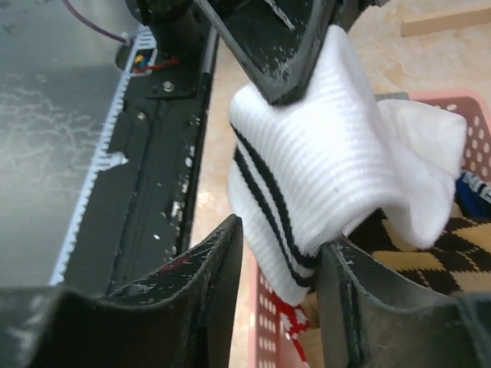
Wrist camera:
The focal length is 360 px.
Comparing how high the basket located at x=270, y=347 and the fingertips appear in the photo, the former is lower.
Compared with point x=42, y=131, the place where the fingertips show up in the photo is lower.
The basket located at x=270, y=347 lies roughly 164 mm from the fingertips.
